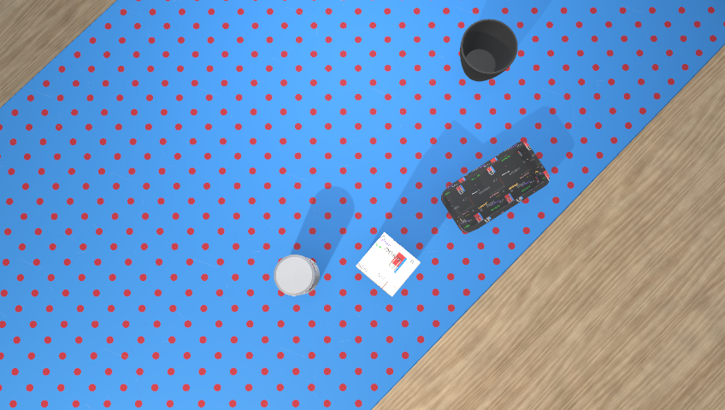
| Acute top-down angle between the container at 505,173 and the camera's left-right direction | 32 degrees |
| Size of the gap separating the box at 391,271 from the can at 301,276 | 6.7 centimetres |
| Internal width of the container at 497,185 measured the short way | 7.4 centimetres |
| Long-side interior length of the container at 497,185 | 15.6 centimetres |
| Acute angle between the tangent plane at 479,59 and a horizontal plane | 0 degrees |
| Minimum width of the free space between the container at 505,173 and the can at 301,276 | 25.2 centimetres |
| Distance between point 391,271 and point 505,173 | 32.6 centimetres |
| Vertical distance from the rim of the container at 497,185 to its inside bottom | 5.6 centimetres |
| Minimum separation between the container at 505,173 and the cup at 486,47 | 12.1 centimetres |
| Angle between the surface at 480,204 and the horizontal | 0 degrees |
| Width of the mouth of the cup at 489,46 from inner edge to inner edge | 9.1 centimetres |
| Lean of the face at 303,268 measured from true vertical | 90 degrees |
